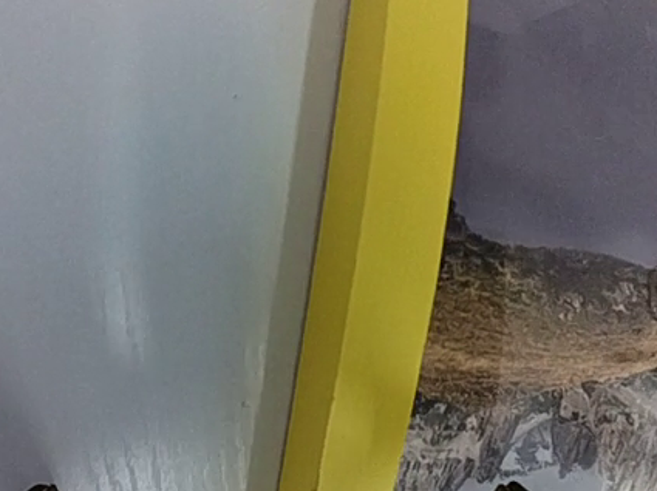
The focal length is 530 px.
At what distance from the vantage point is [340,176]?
11.3 cm

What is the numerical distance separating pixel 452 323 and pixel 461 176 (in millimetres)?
38

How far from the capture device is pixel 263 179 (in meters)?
0.11

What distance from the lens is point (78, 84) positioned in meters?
0.09

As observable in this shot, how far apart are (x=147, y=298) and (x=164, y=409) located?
2.5 centimetres

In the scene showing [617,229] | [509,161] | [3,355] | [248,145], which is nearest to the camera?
[3,355]

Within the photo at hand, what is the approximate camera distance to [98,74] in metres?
0.09

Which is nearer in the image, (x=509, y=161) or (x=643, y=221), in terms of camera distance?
(x=509, y=161)

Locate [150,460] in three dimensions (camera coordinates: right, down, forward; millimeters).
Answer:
(-38, 47, 102)

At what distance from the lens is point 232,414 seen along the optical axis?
0.368 ft

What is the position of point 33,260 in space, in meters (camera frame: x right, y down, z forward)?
(-0.053, 0.003, 0.085)

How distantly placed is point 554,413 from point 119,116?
0.523 ft

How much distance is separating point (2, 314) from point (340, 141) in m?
0.08

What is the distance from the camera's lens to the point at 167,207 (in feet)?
0.32

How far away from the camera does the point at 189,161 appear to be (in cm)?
10.0

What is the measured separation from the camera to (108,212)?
0.303 ft

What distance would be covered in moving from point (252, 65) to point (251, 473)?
9.3 cm

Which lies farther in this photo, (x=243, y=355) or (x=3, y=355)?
(x=243, y=355)

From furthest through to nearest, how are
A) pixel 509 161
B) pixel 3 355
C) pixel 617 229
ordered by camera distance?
1. pixel 617 229
2. pixel 509 161
3. pixel 3 355

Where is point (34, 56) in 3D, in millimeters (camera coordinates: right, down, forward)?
(-52, -35, 80)

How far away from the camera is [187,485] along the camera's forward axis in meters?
0.11

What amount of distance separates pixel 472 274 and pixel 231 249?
6.6cm

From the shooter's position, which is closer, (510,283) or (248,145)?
(248,145)
